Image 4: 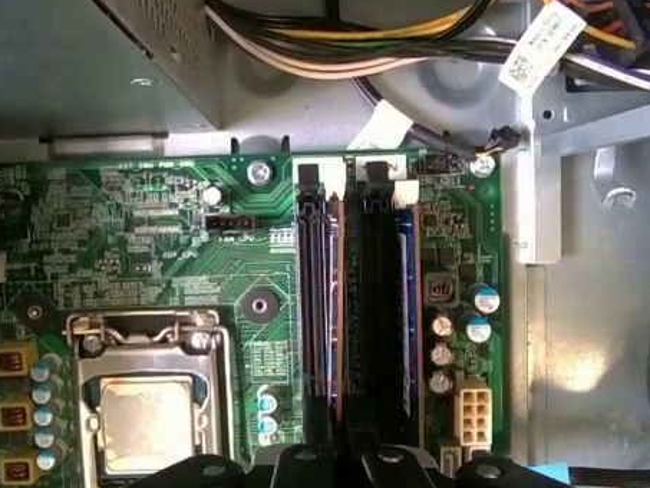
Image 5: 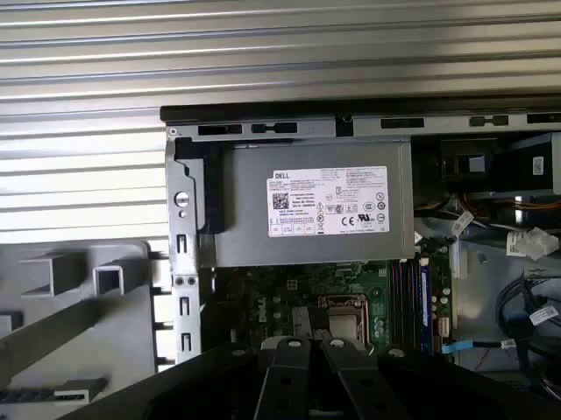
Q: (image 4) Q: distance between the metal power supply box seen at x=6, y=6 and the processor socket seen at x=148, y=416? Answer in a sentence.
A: It's about 14.3 cm.
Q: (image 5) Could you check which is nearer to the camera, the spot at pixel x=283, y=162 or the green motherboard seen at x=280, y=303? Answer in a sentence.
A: It's the spot at pixel x=283, y=162.
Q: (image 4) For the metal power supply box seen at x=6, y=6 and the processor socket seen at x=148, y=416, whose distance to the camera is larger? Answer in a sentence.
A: That would be the processor socket.
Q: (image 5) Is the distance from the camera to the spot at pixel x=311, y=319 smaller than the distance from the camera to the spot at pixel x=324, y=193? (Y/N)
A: Y
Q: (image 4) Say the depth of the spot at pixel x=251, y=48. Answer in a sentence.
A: The depth is 17.1 cm.
